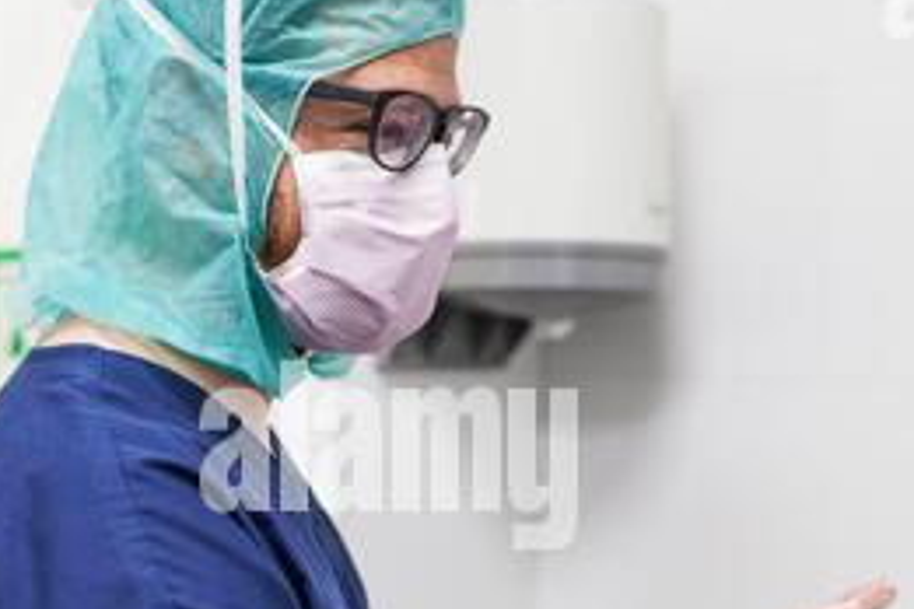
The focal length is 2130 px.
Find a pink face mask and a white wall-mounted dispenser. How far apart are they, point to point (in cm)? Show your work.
Pink face mask: pixel (365, 250), depth ≈ 101.1 cm
White wall-mounted dispenser: pixel (555, 169), depth ≈ 147.5 cm
Gap in the image plane ≈ 16.7 cm
Depth gap = 147.5 − 101.1 = 46.4 cm
Straight-line distance = √(gap in the image plane² + depth gap²) = √(16.7² + 46.4²) = 49.3 cm
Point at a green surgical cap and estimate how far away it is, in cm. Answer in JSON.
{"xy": [173, 110], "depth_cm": 97.7}
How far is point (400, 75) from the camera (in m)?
0.991
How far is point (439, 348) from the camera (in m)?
1.621
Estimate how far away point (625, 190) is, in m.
1.490
